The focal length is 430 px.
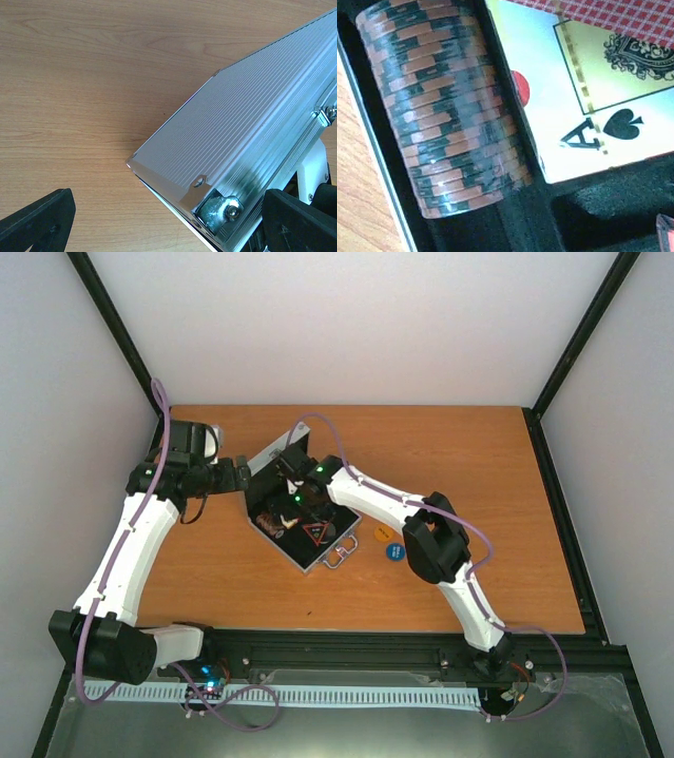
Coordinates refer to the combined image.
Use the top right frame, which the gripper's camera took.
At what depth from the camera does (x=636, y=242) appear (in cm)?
14.0

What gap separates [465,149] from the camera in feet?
0.428

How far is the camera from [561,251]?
14.7cm

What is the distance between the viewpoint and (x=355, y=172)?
20.4 centimetres

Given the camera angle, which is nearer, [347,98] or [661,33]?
[661,33]

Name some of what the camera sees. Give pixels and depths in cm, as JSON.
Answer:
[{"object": "red-backed card deck", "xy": [671, 29], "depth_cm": 11.5}]

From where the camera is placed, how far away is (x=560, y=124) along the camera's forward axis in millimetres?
132

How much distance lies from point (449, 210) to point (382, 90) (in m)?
0.043

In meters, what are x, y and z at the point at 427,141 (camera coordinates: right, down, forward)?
(-0.023, 0.004, 0.131)

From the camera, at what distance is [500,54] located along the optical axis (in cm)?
14.0

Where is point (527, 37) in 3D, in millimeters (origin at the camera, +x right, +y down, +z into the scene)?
(7, -27, 131)

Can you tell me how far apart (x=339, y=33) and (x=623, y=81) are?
0.320 feet

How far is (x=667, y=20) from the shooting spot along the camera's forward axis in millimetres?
115

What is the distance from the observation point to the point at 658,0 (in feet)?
0.377

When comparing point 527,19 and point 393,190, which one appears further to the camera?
point 393,190

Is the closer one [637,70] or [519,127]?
[637,70]

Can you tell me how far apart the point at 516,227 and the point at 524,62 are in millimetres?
68

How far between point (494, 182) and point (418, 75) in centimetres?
3.9
